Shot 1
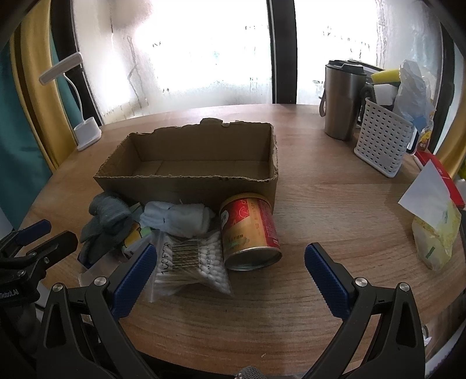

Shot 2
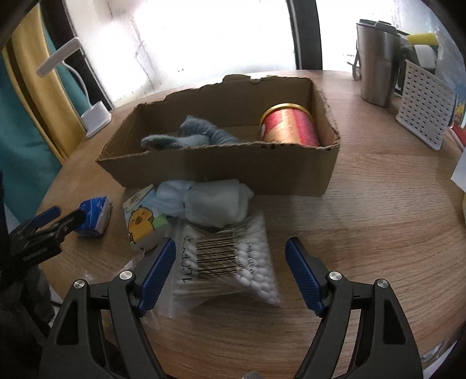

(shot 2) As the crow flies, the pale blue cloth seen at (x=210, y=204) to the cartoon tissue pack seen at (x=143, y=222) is 0.075 m.
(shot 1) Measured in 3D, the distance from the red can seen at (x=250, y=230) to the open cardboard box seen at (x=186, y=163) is 0.203 m.
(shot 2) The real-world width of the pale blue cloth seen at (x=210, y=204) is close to 0.038 m.
